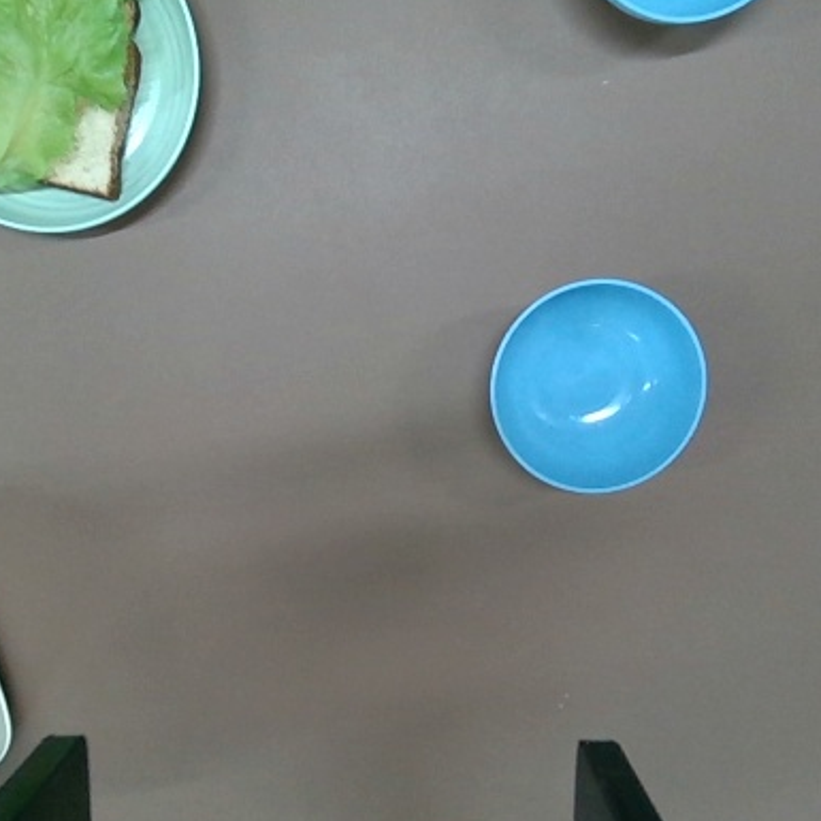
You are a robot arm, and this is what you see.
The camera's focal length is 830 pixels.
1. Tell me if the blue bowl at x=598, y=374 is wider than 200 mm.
No.
